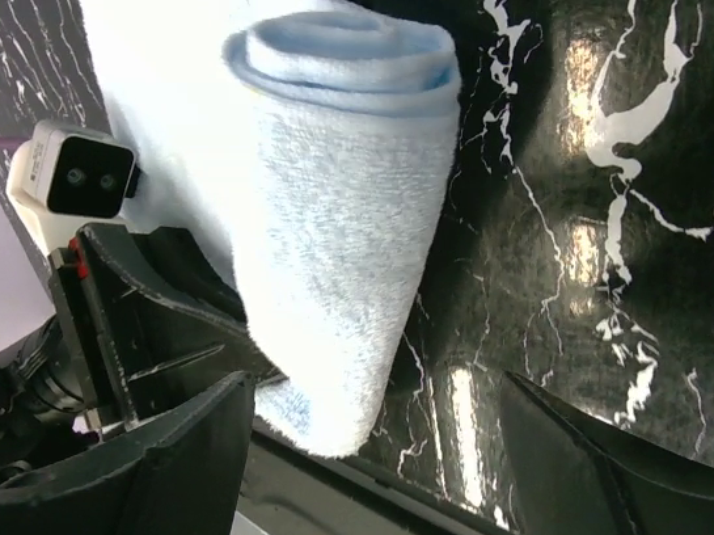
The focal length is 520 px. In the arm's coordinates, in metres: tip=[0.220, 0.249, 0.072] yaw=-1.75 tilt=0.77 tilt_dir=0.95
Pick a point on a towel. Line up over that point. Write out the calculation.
Towel: at (292, 139)
Spot straight below the gripper: (488, 302)
Error right in the picture ~ -0.028 m
Error up in the picture ~ 0.065 m
Picture right, in the arm's axes = (cos(yaw), sin(yaw)) = (cos(-1.75), sin(-1.75)) = (-0.178, -0.984)
Picture up, in the arm's axes = (-sin(yaw), cos(yaw)) = (0.984, -0.178)
Move = error right * picture right + error up * picture up = -0.028 * (-0.178, -0.984) + 0.065 * (0.984, -0.178) = (0.069, 0.016) m
Target = tip + move = (0.220, 0.249) + (0.069, 0.016) = (0.289, 0.265) m
Length of the move = sqrt(0.069**2 + 0.016**2) = 0.071 m
Already lined up (within 0.02 m)? 0.071 >= 0.02, so no
